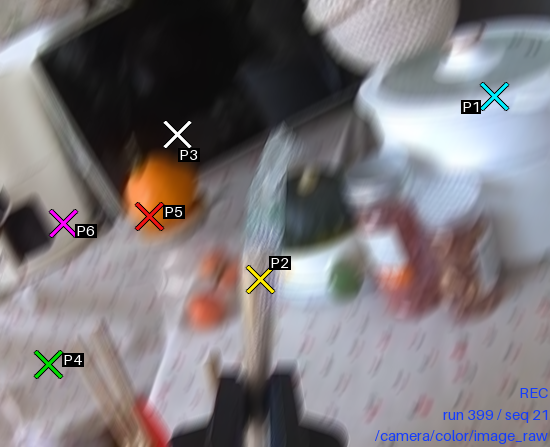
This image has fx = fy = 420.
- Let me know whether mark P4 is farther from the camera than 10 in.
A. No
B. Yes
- B
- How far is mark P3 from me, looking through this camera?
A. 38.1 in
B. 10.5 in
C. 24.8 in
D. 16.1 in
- C
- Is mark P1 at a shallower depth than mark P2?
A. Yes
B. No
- B
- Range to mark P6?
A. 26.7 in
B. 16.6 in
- A
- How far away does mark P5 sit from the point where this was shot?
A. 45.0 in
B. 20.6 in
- B
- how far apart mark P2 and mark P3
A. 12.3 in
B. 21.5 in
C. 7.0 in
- B
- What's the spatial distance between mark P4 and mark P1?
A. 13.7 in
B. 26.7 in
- B
